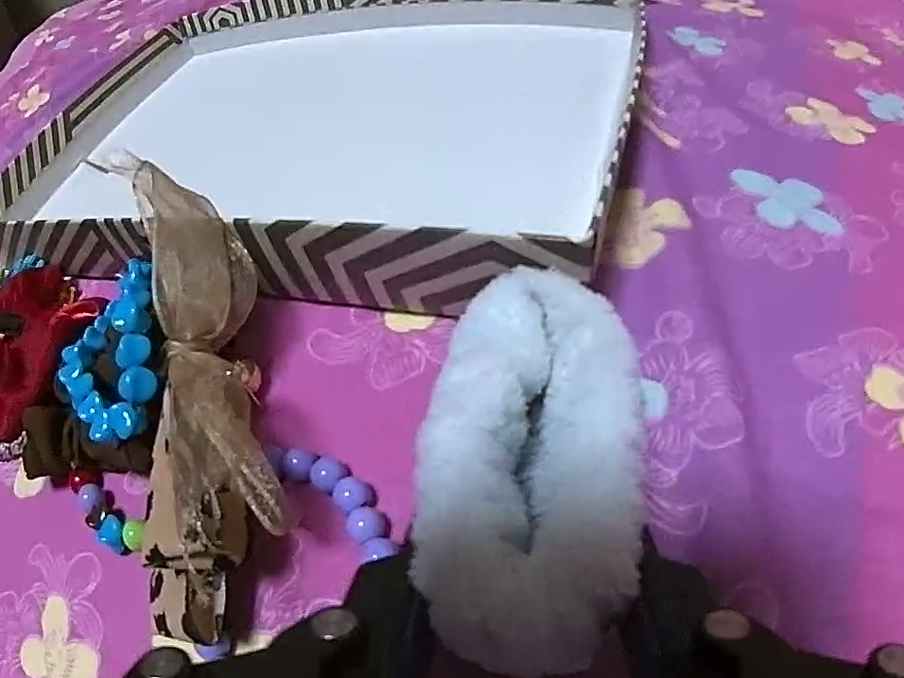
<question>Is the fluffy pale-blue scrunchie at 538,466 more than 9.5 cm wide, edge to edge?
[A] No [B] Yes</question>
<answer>A</answer>
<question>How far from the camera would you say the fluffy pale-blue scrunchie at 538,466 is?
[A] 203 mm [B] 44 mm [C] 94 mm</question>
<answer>C</answer>
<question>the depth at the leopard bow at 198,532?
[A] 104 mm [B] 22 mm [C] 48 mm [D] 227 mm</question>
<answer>A</answer>
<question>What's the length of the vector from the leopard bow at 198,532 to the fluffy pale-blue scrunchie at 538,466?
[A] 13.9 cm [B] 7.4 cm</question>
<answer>B</answer>
